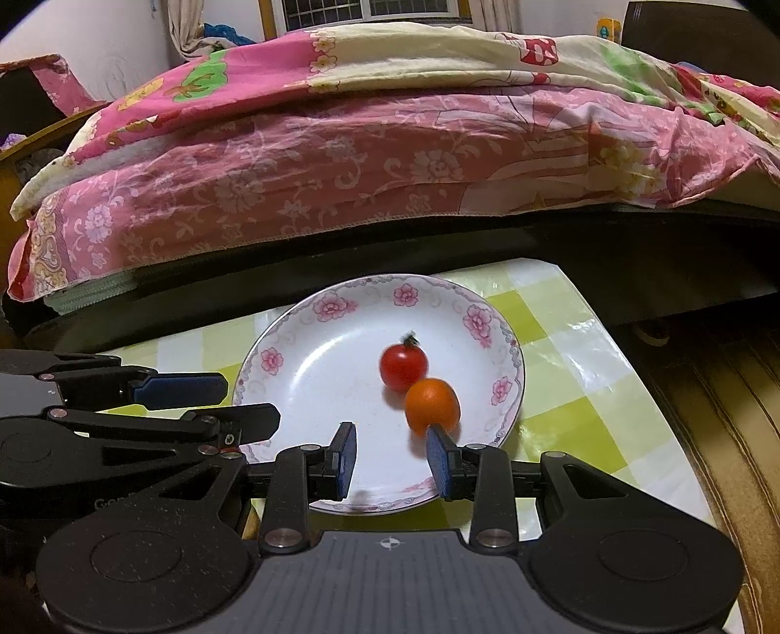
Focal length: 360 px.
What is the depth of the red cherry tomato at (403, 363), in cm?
22.8
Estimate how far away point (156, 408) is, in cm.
15.7
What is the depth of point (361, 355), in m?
0.26
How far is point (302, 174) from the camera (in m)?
0.26
